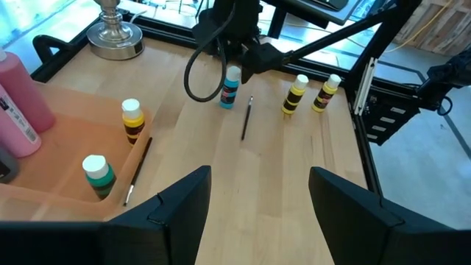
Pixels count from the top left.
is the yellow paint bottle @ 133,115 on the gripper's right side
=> Nope.
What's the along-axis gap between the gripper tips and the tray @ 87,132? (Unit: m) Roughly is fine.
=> Still 0.32 meters.
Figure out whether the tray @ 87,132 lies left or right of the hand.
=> Left for the tray @ 87,132.
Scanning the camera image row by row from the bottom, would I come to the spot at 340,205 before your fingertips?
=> Yep.
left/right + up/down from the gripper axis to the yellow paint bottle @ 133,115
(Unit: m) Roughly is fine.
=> It's 0.18 meters to the left and 0.04 meters down.
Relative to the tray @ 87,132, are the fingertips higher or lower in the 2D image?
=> The fingertips are lower in the 2D image.
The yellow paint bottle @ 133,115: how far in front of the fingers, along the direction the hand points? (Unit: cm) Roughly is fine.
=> Looks like 27 centimeters.
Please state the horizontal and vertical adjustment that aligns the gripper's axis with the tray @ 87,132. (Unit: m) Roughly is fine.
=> The in-plane displacement from the gripper axis to the tray @ 87,132 amounts to 0.30 meters to the left and 0.09 meters down.
